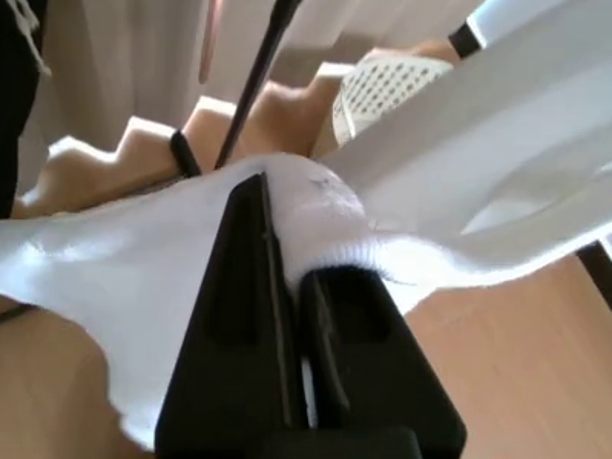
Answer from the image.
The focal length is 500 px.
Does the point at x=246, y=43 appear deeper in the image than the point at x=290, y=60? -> No.
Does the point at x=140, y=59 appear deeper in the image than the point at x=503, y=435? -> No.
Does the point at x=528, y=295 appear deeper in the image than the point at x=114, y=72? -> Yes.
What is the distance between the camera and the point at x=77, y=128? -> Maybe 112.0cm.
